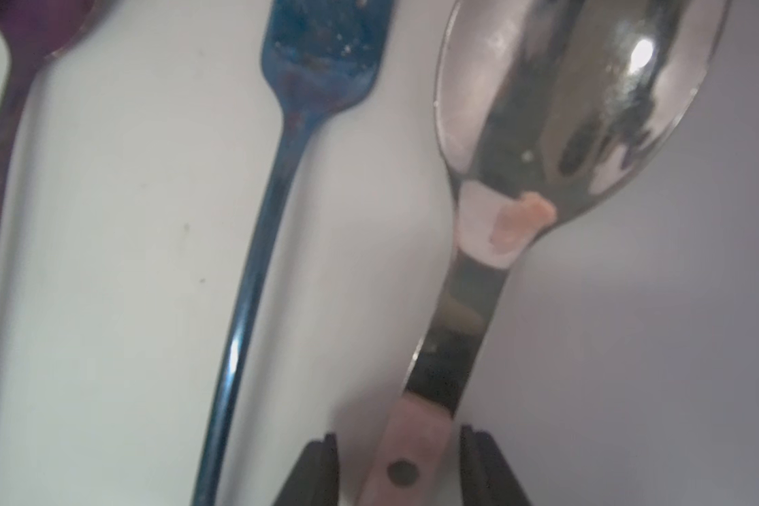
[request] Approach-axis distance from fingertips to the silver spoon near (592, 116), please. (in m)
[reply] 0.011 m.
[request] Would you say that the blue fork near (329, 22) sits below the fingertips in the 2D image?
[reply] No.
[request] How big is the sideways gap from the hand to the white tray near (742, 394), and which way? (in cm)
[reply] 7.1 cm right.
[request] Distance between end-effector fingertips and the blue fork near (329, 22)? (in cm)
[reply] 8.5 cm.
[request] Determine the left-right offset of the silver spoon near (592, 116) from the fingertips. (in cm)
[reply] 3.4 cm right.
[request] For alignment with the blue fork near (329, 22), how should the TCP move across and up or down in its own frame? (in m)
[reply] 0.011 m left and 0.077 m up.
